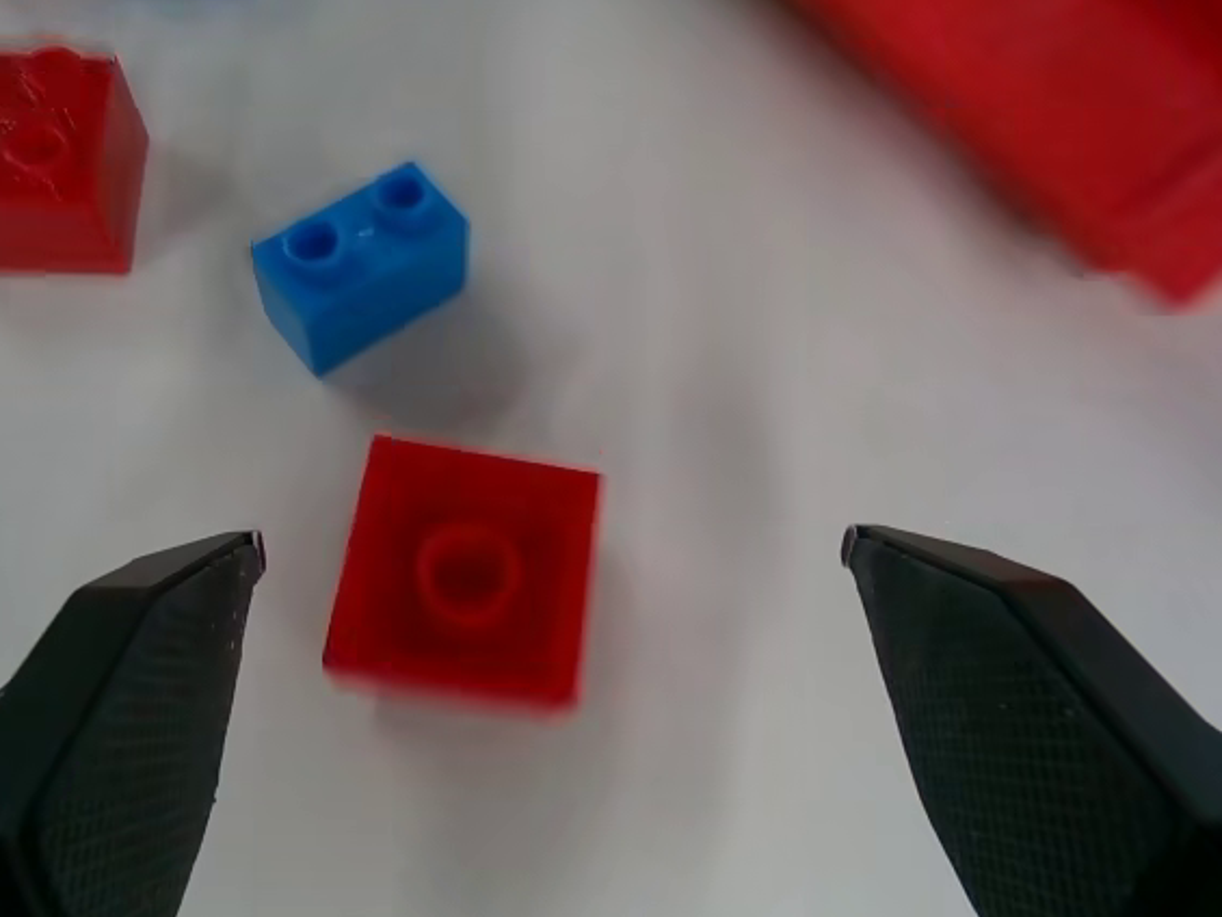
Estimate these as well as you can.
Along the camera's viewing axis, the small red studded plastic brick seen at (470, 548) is 0.133 m out.
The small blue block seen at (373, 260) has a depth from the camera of 0.146 m.
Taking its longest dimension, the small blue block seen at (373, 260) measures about 0.038 m.
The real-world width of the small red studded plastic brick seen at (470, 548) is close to 0.037 m.
